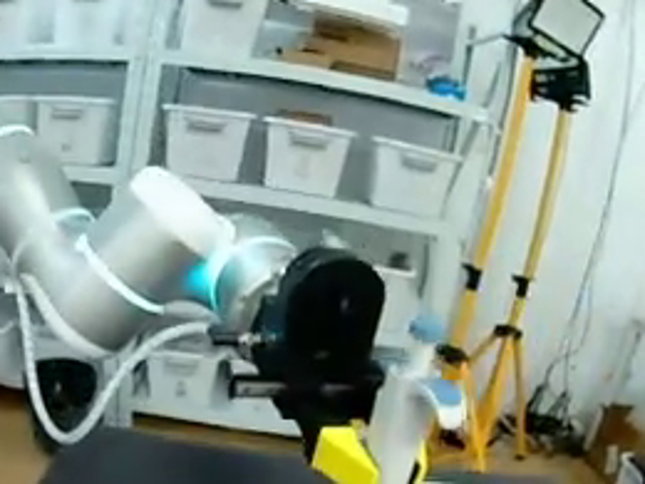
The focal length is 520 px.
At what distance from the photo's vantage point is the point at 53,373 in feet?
5.35

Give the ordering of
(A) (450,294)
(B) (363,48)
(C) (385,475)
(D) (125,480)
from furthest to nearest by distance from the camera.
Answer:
1. (A) (450,294)
2. (B) (363,48)
3. (D) (125,480)
4. (C) (385,475)

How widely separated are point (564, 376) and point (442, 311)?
2.790ft

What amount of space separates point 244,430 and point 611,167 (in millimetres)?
2052

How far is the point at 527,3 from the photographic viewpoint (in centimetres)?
141.2

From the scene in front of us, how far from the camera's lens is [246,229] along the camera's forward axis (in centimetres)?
49.5

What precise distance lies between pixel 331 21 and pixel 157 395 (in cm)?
153.6

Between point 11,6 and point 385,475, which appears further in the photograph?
point 11,6

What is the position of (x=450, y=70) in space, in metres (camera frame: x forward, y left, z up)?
(2.135, -0.545, 0.751)

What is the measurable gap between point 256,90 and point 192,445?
1655 mm

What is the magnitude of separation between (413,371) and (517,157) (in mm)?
2154

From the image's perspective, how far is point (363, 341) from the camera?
1.134 ft

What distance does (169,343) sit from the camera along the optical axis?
1.87 meters

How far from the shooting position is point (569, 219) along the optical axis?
2.27m

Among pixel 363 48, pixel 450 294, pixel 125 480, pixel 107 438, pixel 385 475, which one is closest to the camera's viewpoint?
pixel 385 475

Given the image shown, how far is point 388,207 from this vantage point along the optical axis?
175.0 cm

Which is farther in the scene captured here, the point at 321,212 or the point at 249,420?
the point at 249,420

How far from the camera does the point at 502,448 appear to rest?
85.59 inches

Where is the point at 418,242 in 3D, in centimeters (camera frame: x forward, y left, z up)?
(216.6, -39.6, 0.7)

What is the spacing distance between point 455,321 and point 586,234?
100.5 centimetres

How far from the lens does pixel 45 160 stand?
0.47 metres

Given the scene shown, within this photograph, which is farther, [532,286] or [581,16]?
[532,286]

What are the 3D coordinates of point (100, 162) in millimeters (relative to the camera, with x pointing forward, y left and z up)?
(1648, 736, 291)
